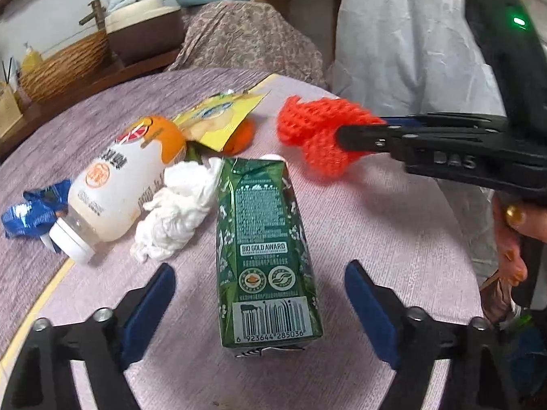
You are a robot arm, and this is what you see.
For a two-finger grasp, how wide is the green carton? I need it in cm. Return JSON.
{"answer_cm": 4.5}
Which one is deeper in the image, the desk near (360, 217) or the green carton? Return JSON.
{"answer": "desk"}
